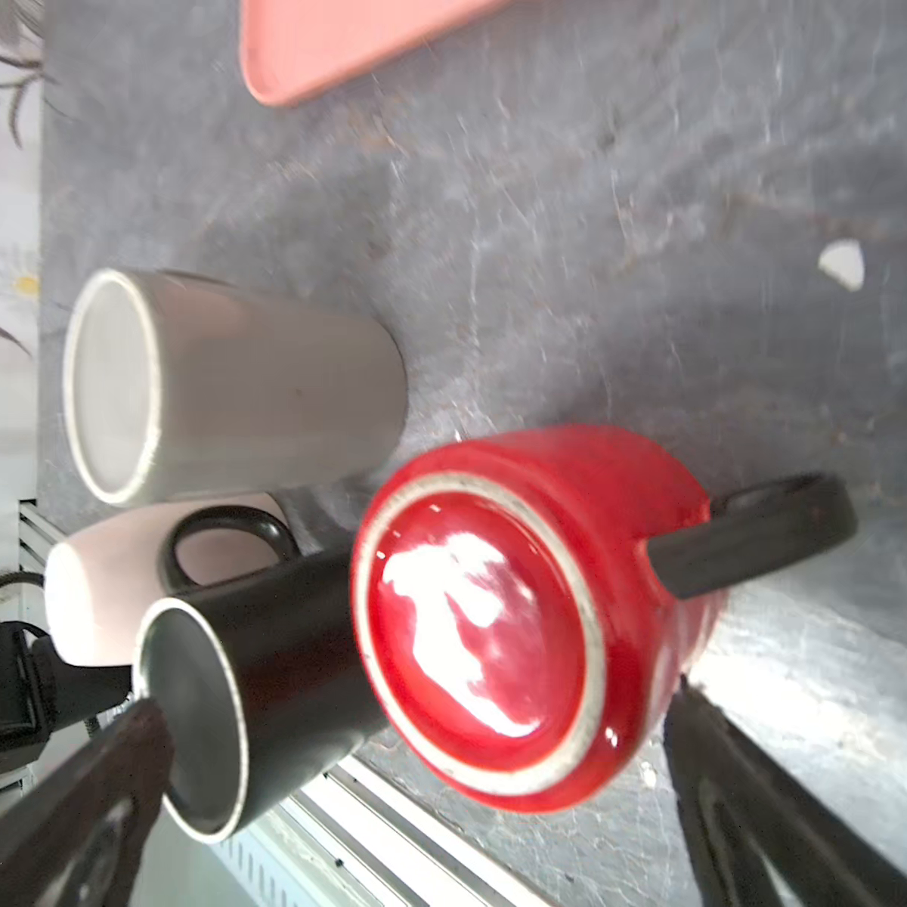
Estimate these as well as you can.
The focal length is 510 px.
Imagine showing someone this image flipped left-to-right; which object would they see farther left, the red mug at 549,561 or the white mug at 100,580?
the red mug
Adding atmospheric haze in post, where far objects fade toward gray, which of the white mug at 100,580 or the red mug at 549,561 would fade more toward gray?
the white mug
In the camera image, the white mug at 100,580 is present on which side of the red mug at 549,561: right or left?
left
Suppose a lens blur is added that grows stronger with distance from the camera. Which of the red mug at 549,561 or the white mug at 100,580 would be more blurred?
the white mug
